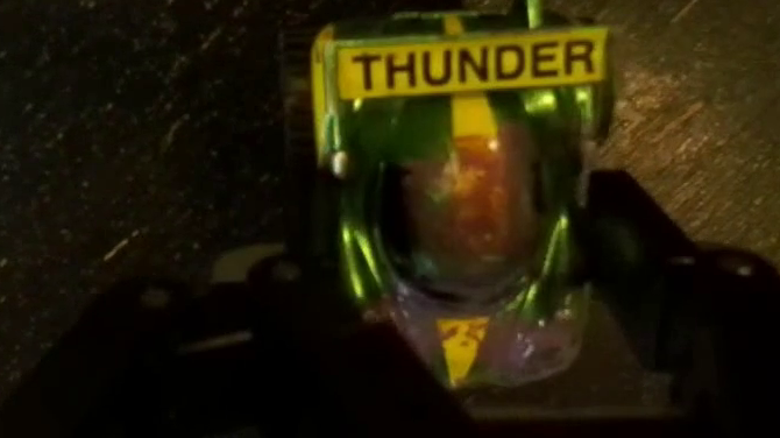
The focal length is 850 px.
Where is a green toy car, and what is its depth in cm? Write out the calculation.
Location: (454, 100)
Opposite edges: (437, 13), (499, 385)
Size in pixels = sqrt((499 - 437)**2 + (385 - 13)**2) = 377 px
Actual size ~ 7.2 cm
Depth = focal length * actual size / size in pixels = 850 * 7.2 / 377 = 16.2 cm
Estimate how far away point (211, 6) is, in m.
0.212
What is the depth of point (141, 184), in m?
0.220
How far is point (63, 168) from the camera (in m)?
0.218
